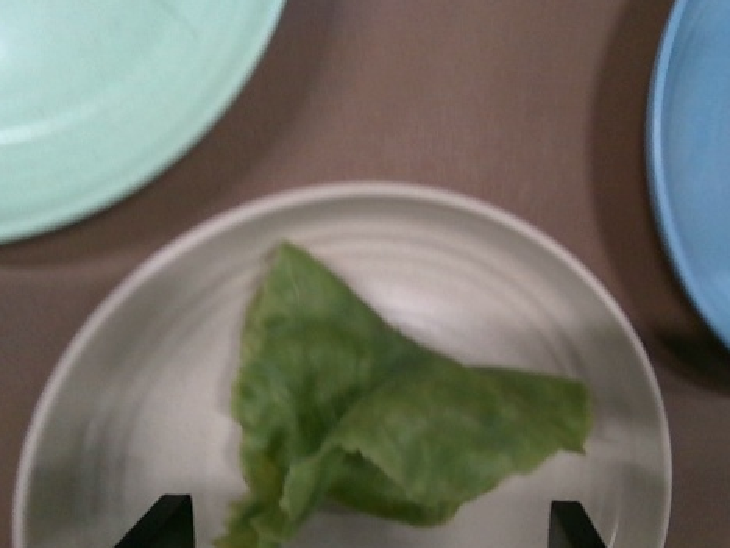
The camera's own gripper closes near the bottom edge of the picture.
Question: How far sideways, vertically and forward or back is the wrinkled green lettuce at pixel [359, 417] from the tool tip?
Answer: Should be 3 millimeters left, 30 millimeters up and 2 millimeters forward.

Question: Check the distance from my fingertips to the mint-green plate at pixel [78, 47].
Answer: Distance is 157 millimeters.

